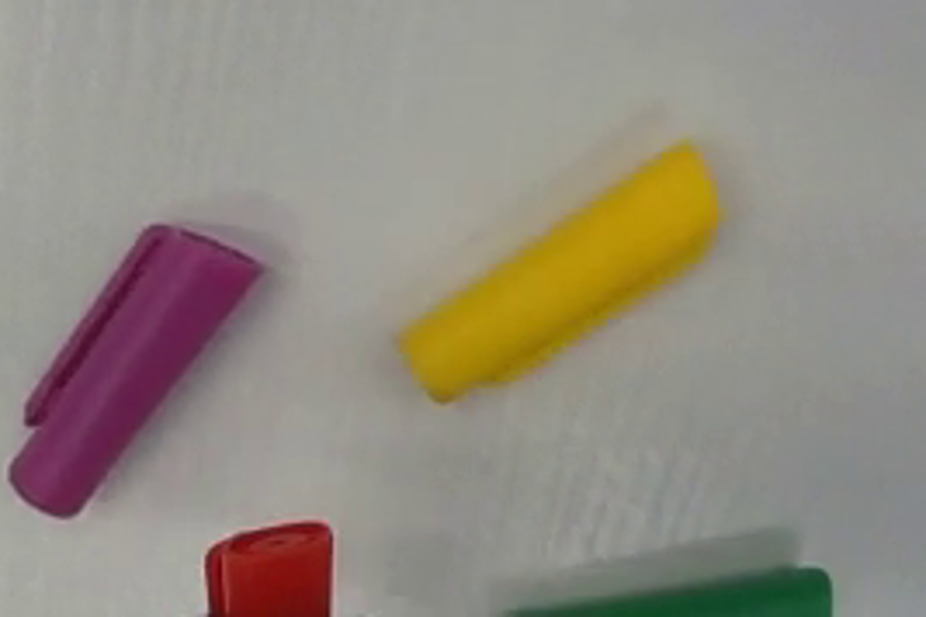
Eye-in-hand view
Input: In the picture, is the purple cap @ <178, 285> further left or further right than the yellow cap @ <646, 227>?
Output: Left.
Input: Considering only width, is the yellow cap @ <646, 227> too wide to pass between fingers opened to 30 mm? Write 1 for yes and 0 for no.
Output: 0
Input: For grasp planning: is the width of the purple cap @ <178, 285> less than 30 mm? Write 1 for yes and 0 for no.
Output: 1
